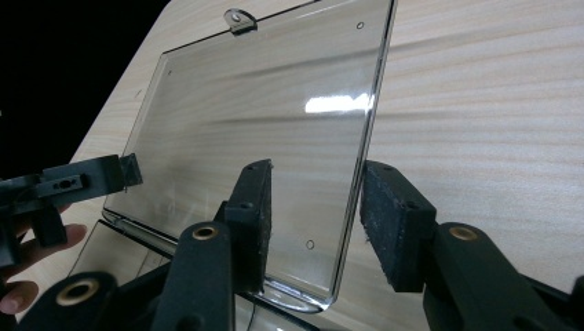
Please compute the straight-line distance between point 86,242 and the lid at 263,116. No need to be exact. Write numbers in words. Two hundred twenty-nine millimetres
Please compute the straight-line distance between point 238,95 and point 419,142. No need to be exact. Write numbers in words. One hundred sixty-two millimetres
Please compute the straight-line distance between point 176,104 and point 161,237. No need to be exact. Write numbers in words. One hundred fifty-three millimetres
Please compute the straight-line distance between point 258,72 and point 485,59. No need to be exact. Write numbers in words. One hundred sixty-eight millimetres
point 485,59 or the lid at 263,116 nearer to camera Point 485,59
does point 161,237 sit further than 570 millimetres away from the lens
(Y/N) N
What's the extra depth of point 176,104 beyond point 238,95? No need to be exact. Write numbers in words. Sixty-three millimetres
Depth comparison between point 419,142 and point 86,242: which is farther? Point 86,242
